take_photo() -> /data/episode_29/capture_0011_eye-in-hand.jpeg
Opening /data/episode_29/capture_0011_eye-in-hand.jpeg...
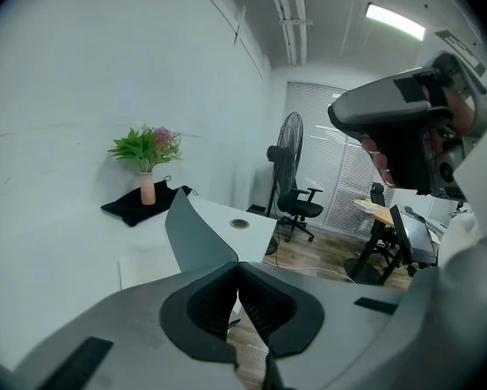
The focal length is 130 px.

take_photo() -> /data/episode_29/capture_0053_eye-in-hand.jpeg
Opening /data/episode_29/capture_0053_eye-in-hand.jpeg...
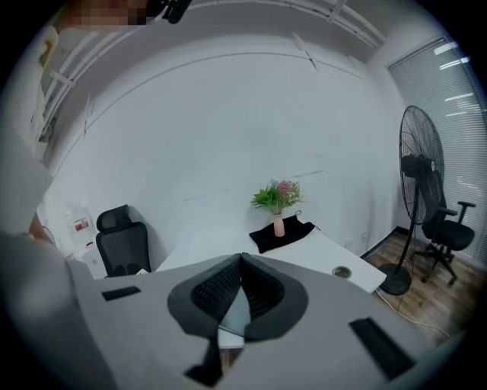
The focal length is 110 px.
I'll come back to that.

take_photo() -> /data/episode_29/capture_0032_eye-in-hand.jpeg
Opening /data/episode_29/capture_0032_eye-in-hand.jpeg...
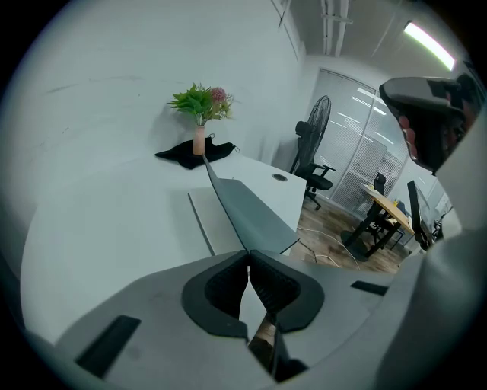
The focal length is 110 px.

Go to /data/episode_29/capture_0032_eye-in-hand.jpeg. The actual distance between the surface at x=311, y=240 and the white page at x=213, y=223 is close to 4.3 ft.
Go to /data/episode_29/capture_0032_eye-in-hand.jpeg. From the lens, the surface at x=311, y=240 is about 3.7 ft away.
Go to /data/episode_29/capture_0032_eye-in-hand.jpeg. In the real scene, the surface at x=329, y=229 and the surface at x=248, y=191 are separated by 5.4 ft, point to point.
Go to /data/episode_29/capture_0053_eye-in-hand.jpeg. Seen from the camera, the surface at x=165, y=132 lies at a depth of 2.0 ft.
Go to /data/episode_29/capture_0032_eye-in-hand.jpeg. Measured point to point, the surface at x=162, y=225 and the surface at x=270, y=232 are 0.6 ft apart.
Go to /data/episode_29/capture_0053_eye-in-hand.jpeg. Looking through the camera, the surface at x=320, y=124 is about 2.1 ft away.
